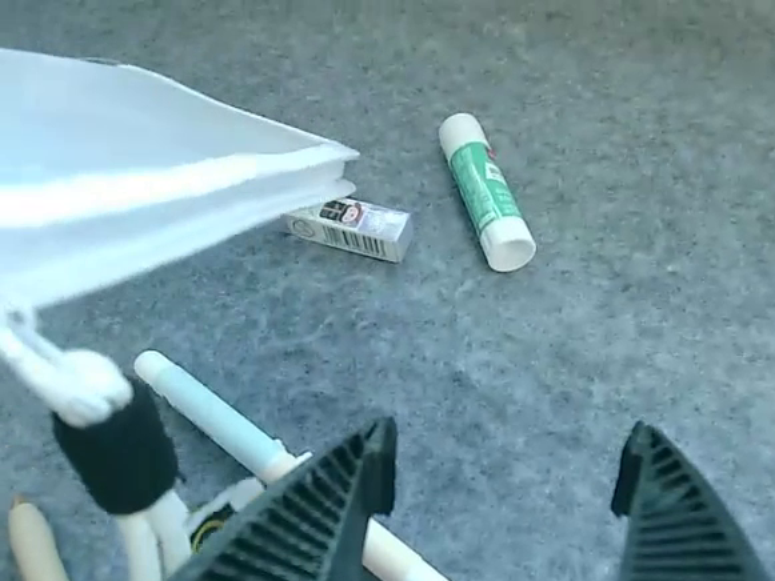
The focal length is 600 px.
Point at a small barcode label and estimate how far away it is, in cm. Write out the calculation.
Position in the image: (351, 240)
Endpoints: (324, 234), (386, 250)
Size in pixels = sqrt((386 - 324)**2 + (250 - 234)**2) = 64 px
Real size ~ 2.8 cm
Depth = focal length * real size / size in pixels = 600 * 2.8 / 64 = 26.2 cm
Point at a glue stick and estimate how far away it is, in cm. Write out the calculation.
Position in the image: (508, 245)
Endpoints: (465, 201), (506, 182)
Size in pixels = sqrt((506 - 465)**2 + (201 - 182)**2) = 45 px
Real size ~ 1.9 cm
Depth = focal length * real size / size in pixels = 600 * 1.9 / 45 = 25.3 cm
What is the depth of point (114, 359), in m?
0.230
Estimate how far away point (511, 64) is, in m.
0.324
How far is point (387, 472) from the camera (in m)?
0.119
